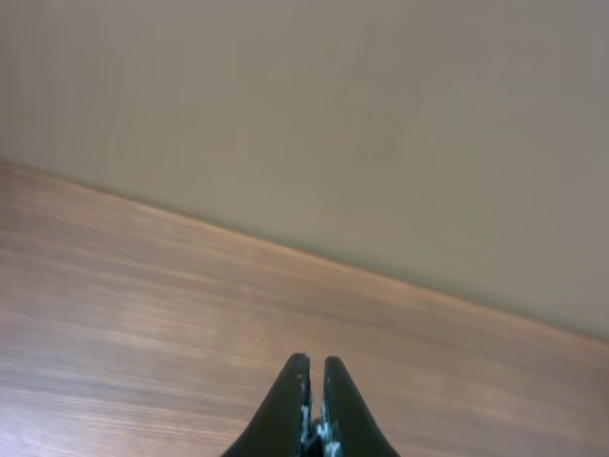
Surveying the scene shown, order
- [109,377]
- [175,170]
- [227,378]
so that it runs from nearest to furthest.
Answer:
1. [109,377]
2. [227,378]
3. [175,170]

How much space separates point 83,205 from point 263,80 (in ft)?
0.968

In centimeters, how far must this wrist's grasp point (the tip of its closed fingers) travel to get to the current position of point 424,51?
38.5

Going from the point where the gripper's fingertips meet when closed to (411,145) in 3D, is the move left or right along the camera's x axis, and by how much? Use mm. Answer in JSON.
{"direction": "right", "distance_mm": 122}

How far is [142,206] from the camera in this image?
572mm

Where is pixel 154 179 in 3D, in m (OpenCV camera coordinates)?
(-0.200, -0.065, 0.556)

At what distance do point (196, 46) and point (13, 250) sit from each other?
30.9 centimetres

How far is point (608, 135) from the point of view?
0.432 meters

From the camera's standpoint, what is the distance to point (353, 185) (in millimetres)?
523

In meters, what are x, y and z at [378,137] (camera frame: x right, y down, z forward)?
(0.086, -0.104, 0.471)

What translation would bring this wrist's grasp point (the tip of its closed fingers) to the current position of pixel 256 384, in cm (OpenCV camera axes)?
(-5.4, 13.6, 35.4)

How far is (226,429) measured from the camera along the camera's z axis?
41.0cm

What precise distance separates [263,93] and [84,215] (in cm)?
28.3

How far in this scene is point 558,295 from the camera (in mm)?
614

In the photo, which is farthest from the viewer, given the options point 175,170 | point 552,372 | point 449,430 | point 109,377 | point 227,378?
point 552,372

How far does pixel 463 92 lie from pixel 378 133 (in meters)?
0.099

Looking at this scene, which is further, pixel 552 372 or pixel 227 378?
pixel 552 372

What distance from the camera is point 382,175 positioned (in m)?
0.506

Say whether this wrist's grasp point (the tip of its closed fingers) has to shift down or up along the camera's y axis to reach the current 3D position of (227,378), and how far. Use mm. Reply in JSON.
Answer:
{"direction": "down", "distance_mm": 128}

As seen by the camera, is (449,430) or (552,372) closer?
(449,430)

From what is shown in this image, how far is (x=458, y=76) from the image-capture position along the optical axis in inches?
16.16

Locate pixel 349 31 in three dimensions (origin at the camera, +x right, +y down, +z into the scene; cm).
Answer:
(4.4, -19.1, 39.5)

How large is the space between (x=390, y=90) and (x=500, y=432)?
428 mm

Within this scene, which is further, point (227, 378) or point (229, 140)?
point (229, 140)

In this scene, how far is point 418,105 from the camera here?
43.8 centimetres

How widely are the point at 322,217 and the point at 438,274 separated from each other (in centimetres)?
20.3

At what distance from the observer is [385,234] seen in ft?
1.882
